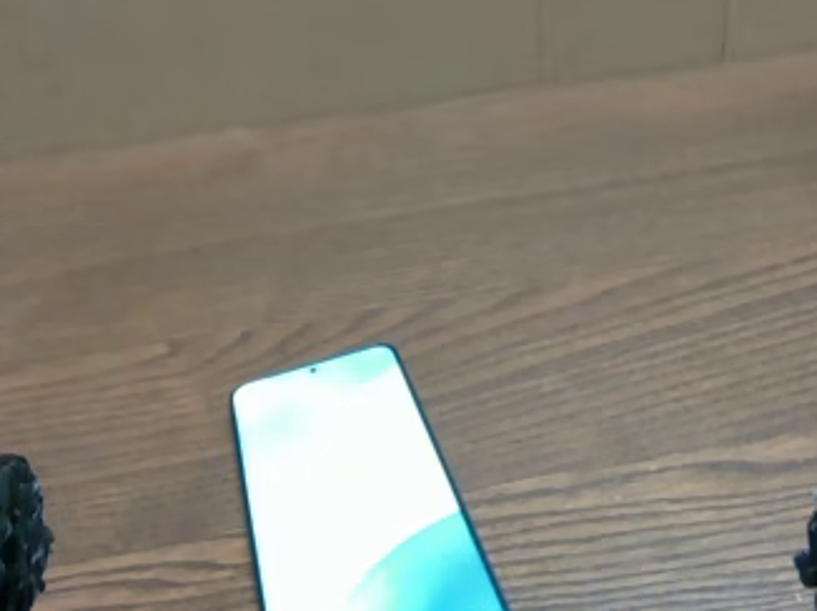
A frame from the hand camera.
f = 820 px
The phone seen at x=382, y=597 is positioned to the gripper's left.
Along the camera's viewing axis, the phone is 260 mm out.
